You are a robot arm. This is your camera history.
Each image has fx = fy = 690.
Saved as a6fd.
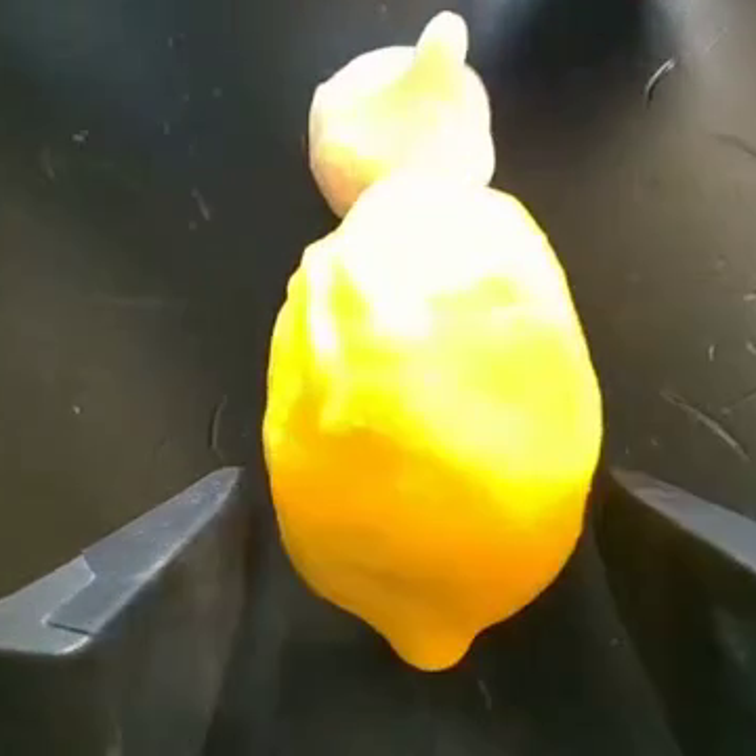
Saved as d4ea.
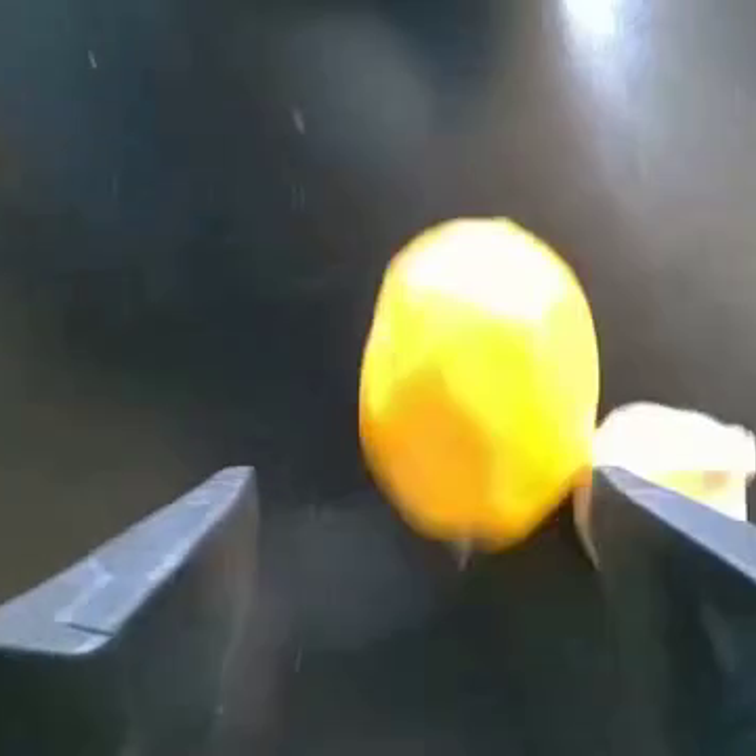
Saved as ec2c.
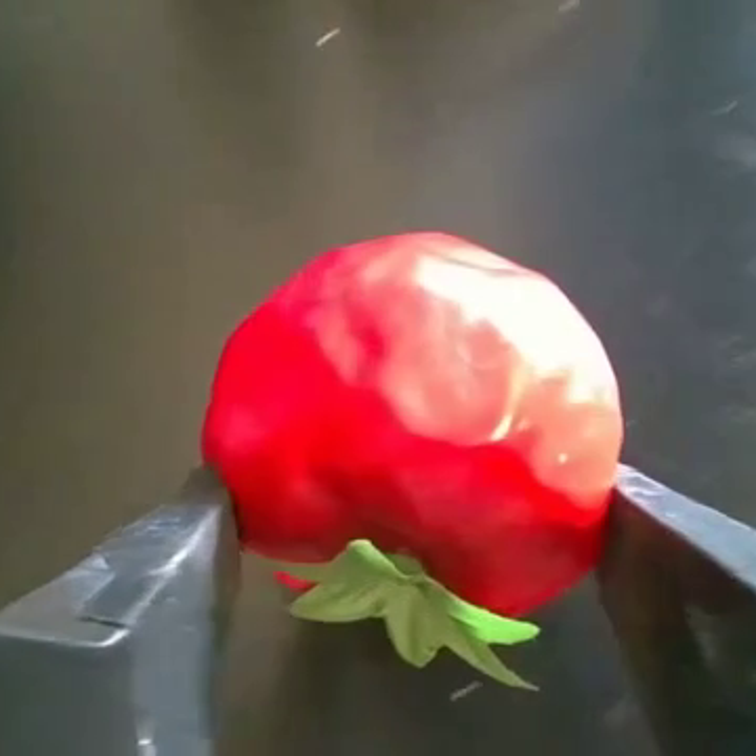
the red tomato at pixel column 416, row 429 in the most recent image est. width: 6 cm
